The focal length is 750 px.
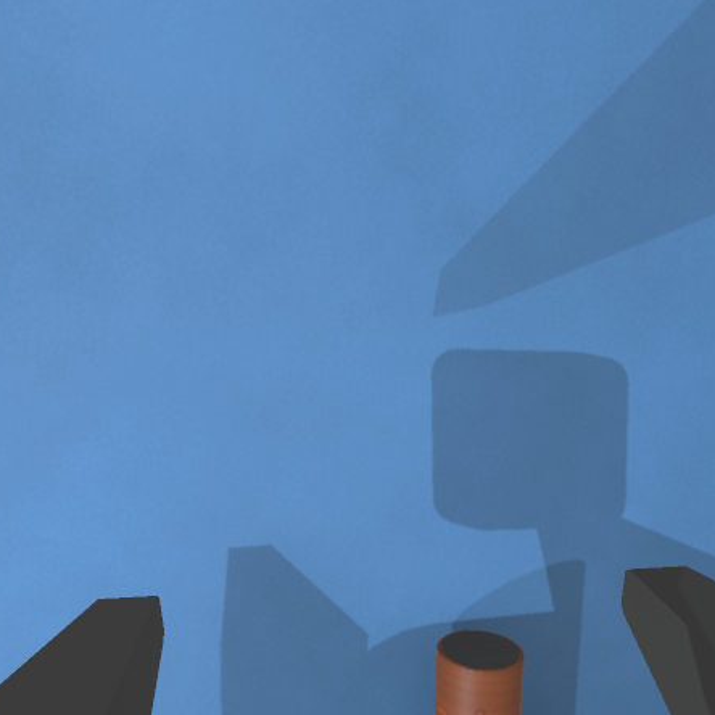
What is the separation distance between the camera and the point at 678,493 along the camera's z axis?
17.9cm

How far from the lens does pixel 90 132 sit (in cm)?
13.7

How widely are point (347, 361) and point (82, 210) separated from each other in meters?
0.06

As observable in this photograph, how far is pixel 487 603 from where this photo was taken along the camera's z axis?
6.64 inches

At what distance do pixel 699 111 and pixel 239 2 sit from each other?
101mm

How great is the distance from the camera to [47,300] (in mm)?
138

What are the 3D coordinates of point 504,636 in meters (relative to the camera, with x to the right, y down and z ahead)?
(0.033, 0.062, 0.165)

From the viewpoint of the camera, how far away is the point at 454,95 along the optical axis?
0.15 meters

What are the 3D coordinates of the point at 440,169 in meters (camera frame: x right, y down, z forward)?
(0.017, -0.038, 0.155)

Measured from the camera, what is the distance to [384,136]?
15.2cm

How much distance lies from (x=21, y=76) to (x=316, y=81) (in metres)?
0.05

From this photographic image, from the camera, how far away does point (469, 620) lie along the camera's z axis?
0.17 meters

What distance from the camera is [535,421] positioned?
0.17 m

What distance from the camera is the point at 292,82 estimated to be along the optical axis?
14.6 cm

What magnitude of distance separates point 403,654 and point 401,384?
61mm

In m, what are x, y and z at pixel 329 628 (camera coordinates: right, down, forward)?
(-0.006, 0.058, 0.159)

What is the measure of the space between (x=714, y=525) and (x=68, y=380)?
0.15 meters
